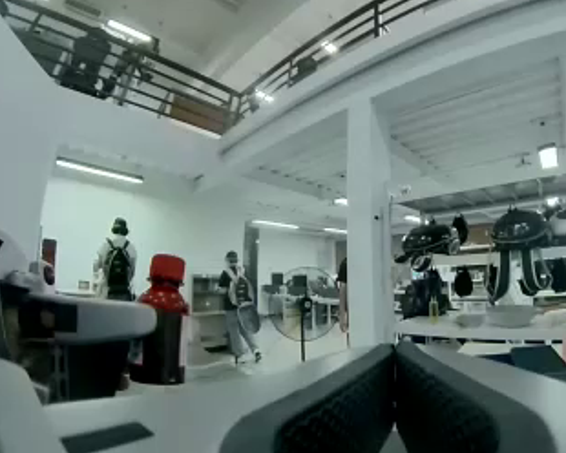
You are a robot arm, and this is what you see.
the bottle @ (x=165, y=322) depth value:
0.23 m.
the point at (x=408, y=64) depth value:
1.59 m.
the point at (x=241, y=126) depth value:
3.40 m.
